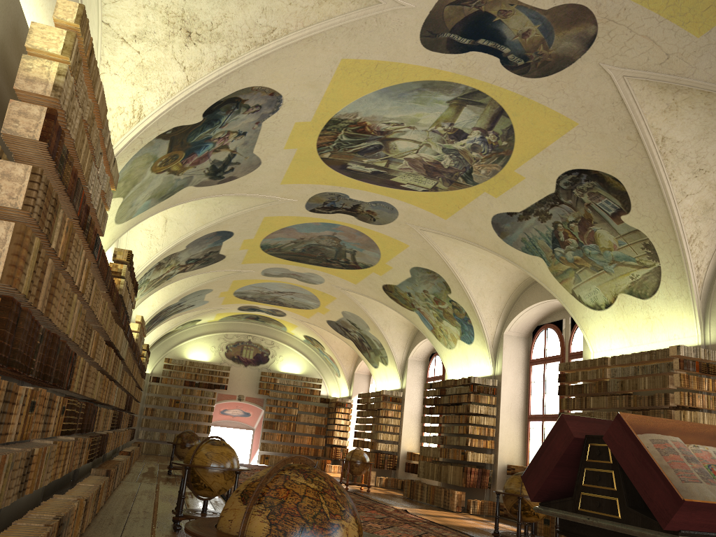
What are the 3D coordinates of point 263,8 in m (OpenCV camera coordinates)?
(-1.24, -3.57, 8.14)

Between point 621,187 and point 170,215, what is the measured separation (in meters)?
10.4

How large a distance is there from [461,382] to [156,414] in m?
18.6

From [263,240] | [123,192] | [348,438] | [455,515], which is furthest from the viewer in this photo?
[348,438]

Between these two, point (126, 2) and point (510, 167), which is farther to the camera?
point (510, 167)

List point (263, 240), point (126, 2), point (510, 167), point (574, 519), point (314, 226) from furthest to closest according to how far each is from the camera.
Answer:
point (263, 240), point (314, 226), point (510, 167), point (126, 2), point (574, 519)

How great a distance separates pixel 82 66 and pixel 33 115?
87cm

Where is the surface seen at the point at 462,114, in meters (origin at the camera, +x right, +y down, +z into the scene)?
(1.89, -3.01, 11.20)

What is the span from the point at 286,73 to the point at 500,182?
5569 millimetres

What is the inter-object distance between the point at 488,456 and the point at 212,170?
37.0ft

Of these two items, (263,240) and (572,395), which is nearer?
(572,395)

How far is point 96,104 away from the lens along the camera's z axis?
6.29 meters

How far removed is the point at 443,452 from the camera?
19.2m

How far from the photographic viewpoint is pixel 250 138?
1148 cm

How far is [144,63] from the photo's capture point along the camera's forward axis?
8.48 meters

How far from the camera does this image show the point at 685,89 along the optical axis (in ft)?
29.9

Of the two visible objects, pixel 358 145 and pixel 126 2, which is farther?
pixel 358 145

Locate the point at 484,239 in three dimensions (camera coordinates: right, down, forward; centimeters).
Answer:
(318, -104, 1551)

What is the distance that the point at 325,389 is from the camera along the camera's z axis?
3498 centimetres

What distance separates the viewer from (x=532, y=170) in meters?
12.3

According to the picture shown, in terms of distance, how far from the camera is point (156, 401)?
3147 centimetres

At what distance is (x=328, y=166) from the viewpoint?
1368cm

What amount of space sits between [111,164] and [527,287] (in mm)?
13016
